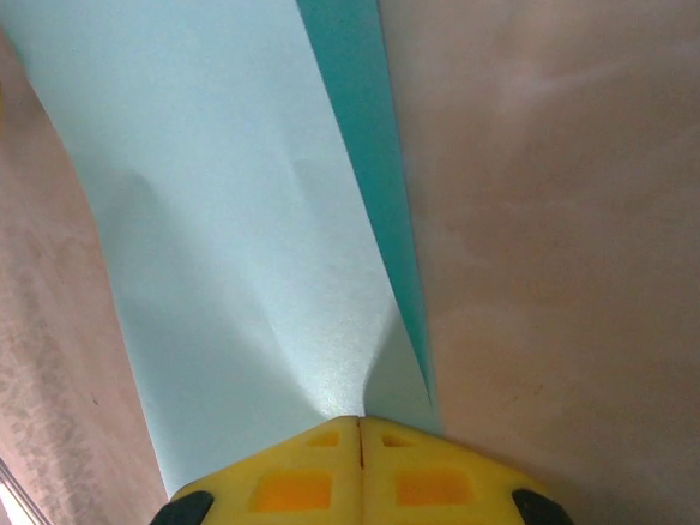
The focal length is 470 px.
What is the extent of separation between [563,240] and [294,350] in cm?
5.8

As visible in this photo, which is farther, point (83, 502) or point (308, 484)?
point (83, 502)

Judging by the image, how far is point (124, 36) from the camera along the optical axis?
0.100 m

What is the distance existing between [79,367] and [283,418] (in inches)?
5.58

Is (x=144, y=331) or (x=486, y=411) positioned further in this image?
(x=144, y=331)

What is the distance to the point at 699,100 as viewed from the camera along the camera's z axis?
44mm

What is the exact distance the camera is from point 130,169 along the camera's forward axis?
116 millimetres

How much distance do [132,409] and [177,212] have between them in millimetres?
106

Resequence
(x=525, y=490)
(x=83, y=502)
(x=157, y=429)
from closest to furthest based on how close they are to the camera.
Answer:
(x=525, y=490) → (x=157, y=429) → (x=83, y=502)

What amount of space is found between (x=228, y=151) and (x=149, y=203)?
3.7 centimetres

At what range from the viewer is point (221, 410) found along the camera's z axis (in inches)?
4.96

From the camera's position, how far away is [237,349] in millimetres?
110

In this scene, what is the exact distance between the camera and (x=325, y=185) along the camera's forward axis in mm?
76

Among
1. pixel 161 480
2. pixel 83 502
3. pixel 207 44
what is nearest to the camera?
pixel 207 44

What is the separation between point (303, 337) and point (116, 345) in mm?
105

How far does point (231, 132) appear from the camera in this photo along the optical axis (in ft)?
0.284

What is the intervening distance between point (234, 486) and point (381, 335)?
0.105 ft

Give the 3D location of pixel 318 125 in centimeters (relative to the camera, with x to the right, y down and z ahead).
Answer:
(-0.5, -2.1, 7.3)

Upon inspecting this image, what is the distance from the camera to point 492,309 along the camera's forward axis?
0.066m

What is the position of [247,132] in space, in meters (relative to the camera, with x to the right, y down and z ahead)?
(-0.018, -0.023, 0.084)

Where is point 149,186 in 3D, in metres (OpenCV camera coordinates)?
(-0.048, -0.018, 0.112)

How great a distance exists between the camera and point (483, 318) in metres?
0.068

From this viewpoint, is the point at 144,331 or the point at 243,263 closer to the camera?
the point at 243,263
